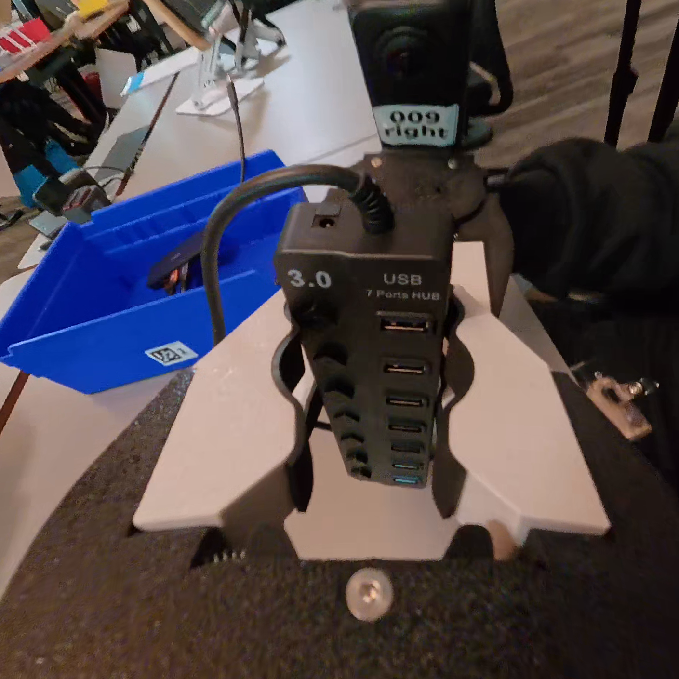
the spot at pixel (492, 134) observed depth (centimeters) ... 177.5
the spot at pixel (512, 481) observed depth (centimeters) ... 6.6
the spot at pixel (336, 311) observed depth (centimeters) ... 10.9
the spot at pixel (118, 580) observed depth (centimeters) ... 5.9
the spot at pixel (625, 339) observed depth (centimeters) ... 32.6
